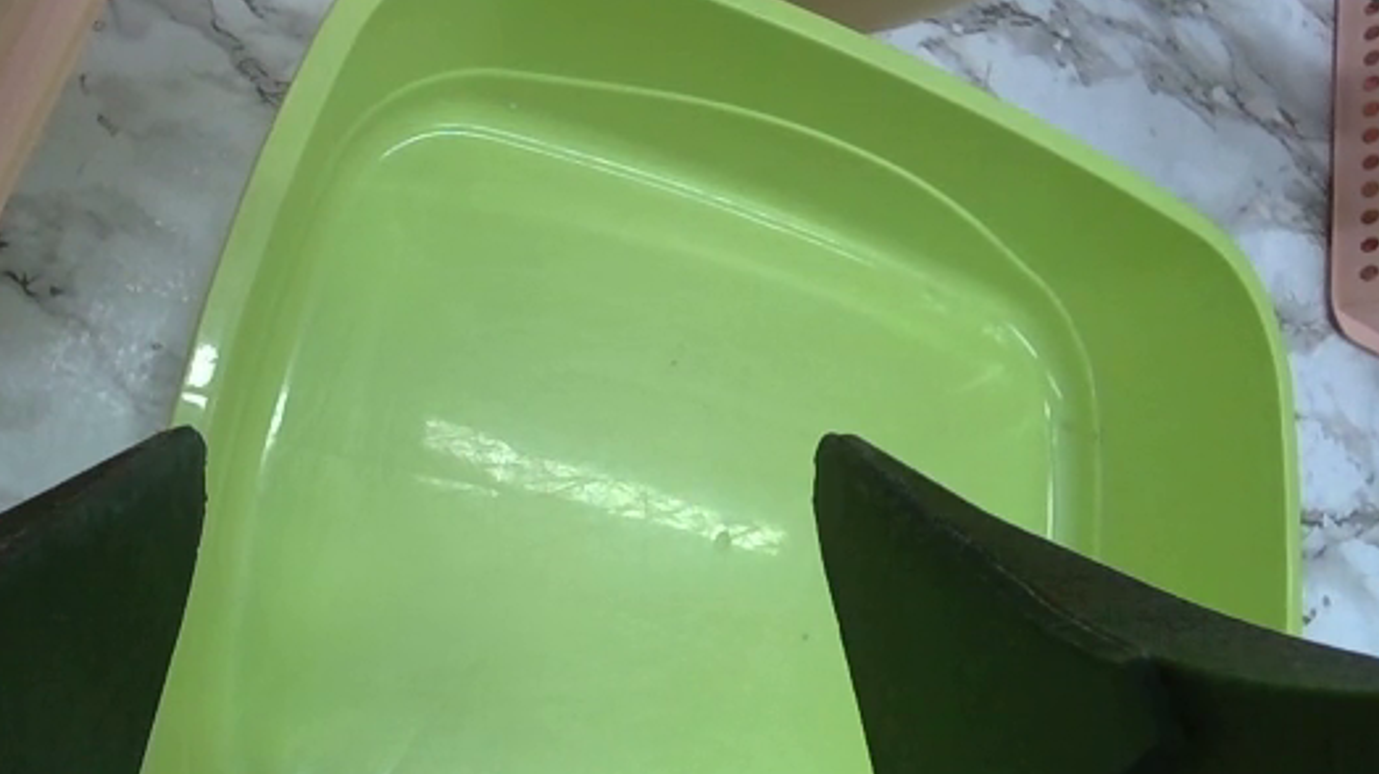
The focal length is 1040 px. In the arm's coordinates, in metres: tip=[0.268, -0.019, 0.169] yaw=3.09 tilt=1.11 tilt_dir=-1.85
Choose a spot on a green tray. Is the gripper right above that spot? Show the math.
Green tray: at (601, 227)
Going straight down, the gripper lands at: (297, 488)
Gap right in the picture ≈ 0.094 m
Gap up in the picture ≈ 0.086 m
Picture right, in the arm's axes = (cos(yaw), sin(yaw)) = (cos(3.09), sin(3.09)) = (-0.999, 0.052)
Picture up, in the arm's axes = (-sin(yaw), cos(yaw)) = (-0.052, -0.999)
Move = gap right × picture right + gap up × picture up = 0.094 × (-0.999, 0.052) + 0.086 × (-0.052, -0.999) = (-0.098, -0.081) m
Target = tip + move = (0.268, -0.019) + (-0.098, -0.081) = (0.170, -0.100) m
Distance to move = √((-0.098)² + (-0.081)²) = 0.127 m
Lined up (within 0.02 m)? 0.127 ≥ 0.02, so no
